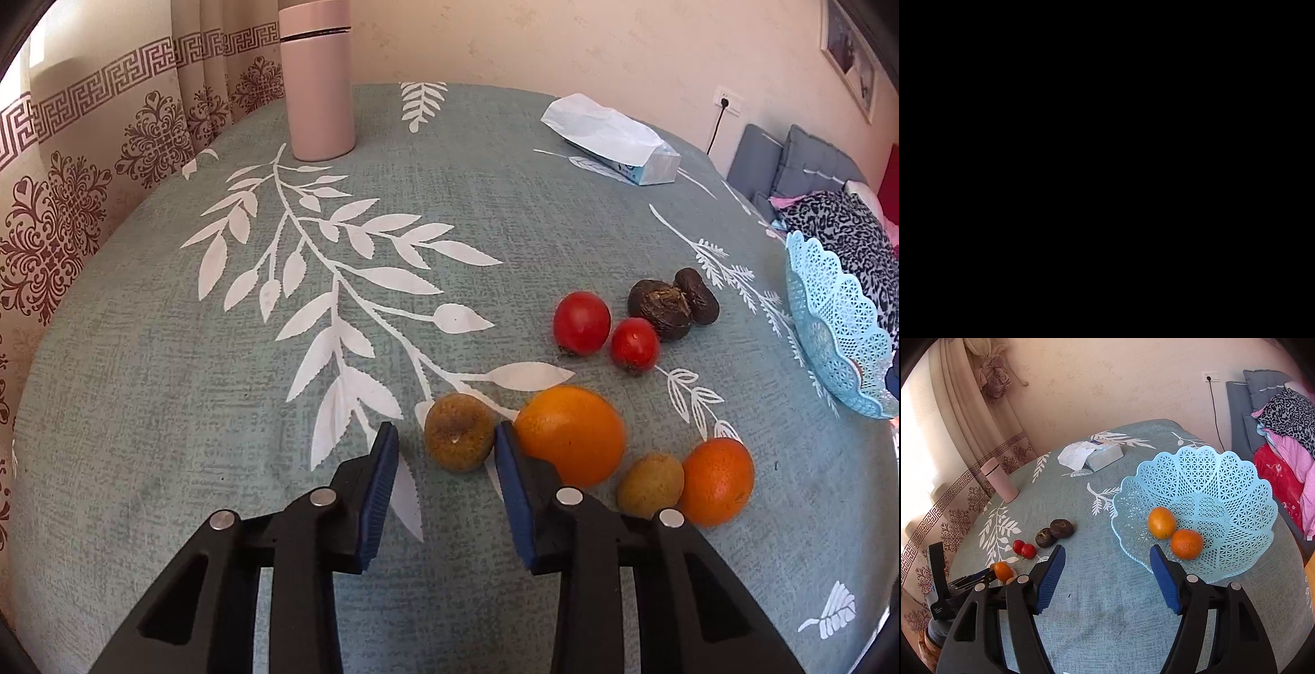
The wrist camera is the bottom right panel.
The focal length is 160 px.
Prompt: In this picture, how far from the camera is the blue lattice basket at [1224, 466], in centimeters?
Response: 18.9 centimeters

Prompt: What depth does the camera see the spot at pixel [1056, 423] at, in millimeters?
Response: 991 millimeters

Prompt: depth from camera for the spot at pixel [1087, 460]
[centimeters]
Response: 37.1 centimeters

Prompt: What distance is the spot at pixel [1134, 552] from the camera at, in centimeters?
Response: 15.7 centimeters

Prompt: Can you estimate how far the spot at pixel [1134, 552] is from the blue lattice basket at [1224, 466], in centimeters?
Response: 19.1 centimeters

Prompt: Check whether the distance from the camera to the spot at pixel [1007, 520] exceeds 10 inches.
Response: yep

